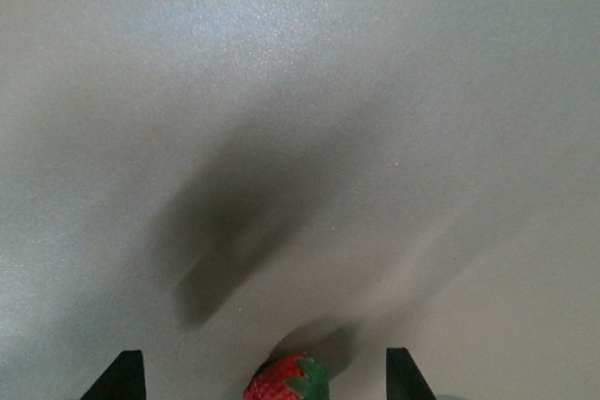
depth from camera for the strawberry at [286, 395]
A rough figure will do.

16 centimetres

